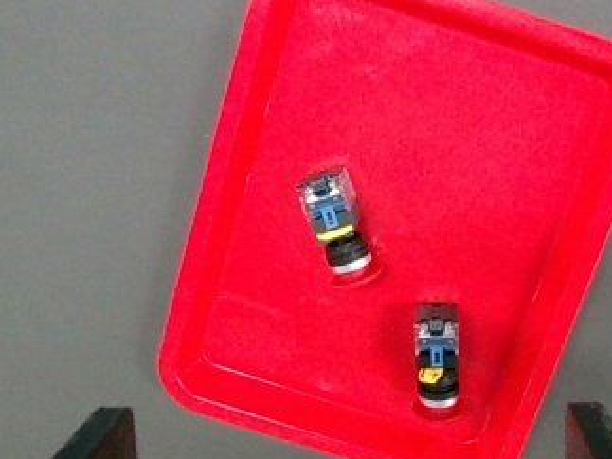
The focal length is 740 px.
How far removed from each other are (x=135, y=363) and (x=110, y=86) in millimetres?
205

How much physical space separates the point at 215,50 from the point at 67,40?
10.2 centimetres

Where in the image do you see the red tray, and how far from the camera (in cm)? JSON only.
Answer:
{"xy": [468, 110], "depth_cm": 47.9}

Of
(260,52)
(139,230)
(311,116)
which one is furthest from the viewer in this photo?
(139,230)

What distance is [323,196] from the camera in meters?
0.478

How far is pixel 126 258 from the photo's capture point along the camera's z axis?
0.552m

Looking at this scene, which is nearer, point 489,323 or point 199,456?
point 489,323

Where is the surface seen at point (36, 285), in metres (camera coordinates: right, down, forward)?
(-0.195, 0.040, 0.569)

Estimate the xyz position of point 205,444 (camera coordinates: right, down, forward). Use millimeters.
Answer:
(-74, 162, 584)

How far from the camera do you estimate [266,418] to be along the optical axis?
54.0 cm

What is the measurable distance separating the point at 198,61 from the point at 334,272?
0.554ft

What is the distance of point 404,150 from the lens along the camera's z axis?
0.494 m

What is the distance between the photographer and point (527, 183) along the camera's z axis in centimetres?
48.6

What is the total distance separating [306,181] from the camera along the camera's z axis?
1.676 ft

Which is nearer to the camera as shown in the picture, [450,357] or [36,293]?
[450,357]

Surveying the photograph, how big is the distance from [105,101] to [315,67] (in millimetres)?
148

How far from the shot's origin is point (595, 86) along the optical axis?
0.460 m

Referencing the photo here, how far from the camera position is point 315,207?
479mm
